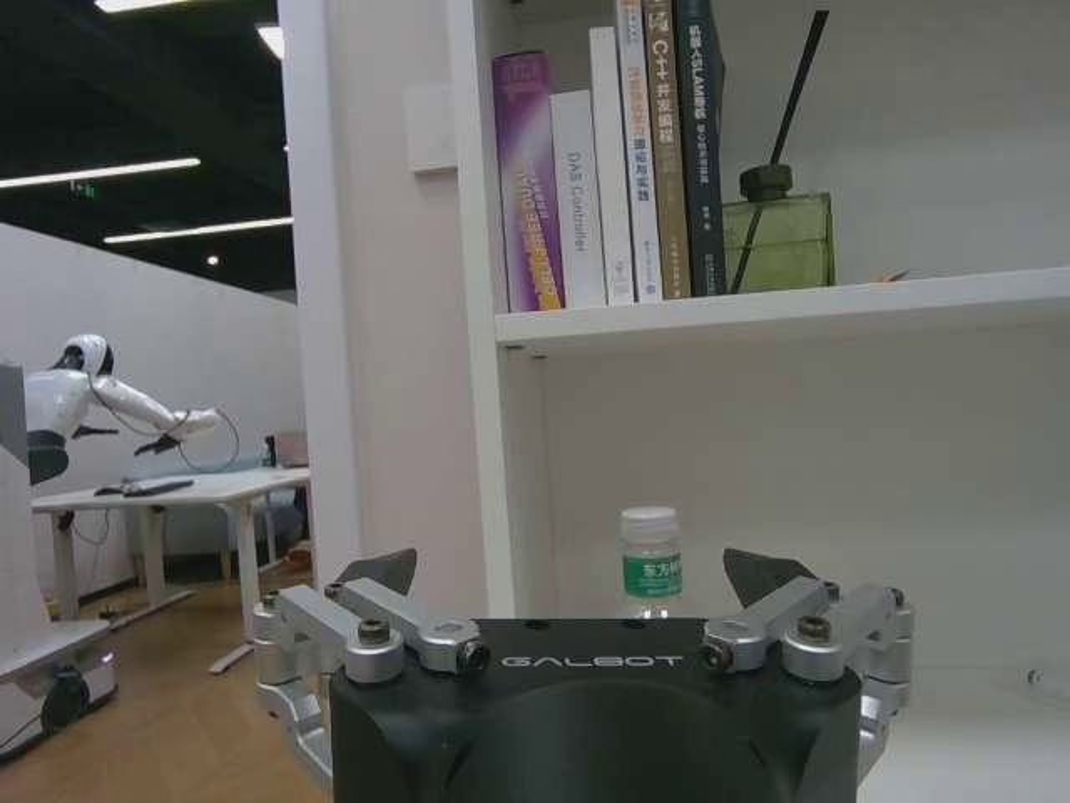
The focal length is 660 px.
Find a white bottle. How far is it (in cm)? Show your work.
Location: (652, 569)
Edges: (622, 562), (681, 562)
Span in pixels = 681 - 622 = 59 px
True span ~ 4.0 cm
Distance from the camera = focal length * true span / span in pixels = 660 * 4.0 / 59 = 44.7 cm
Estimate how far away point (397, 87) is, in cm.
69.9
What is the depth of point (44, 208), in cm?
611.9
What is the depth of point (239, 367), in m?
4.96
